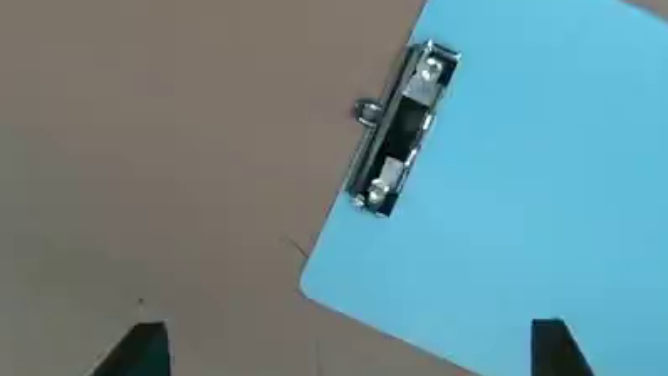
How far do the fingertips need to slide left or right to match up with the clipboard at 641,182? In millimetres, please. 142 mm right
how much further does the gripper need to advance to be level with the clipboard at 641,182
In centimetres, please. 19.2 cm
